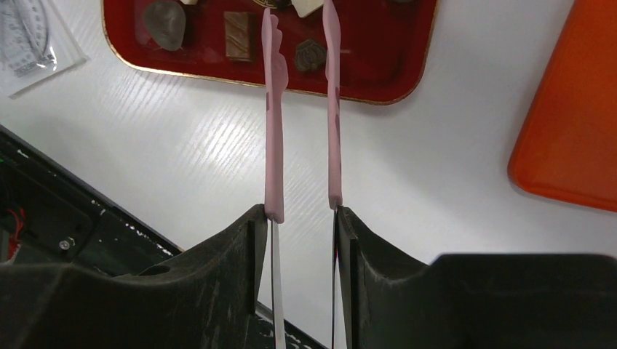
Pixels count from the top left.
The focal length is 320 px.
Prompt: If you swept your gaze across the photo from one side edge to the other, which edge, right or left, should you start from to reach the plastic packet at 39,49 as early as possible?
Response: left

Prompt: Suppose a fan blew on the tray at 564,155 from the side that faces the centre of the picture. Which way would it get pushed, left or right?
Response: right

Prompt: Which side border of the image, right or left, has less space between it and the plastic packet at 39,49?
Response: left

